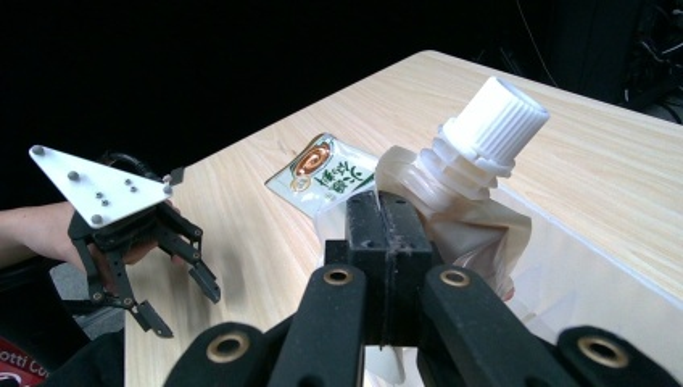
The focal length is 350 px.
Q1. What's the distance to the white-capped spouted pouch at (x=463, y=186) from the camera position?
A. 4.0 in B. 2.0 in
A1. A. 4.0 in

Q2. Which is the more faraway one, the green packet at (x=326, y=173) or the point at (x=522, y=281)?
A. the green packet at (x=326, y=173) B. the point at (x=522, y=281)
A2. A. the green packet at (x=326, y=173)

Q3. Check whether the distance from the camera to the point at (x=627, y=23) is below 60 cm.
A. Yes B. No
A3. B. No

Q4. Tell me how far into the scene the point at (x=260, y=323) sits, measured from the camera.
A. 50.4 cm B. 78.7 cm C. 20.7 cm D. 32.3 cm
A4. D. 32.3 cm

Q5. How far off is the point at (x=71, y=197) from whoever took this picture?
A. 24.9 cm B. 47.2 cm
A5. A. 24.9 cm

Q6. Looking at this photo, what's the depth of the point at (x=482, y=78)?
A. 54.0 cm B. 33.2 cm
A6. A. 54.0 cm

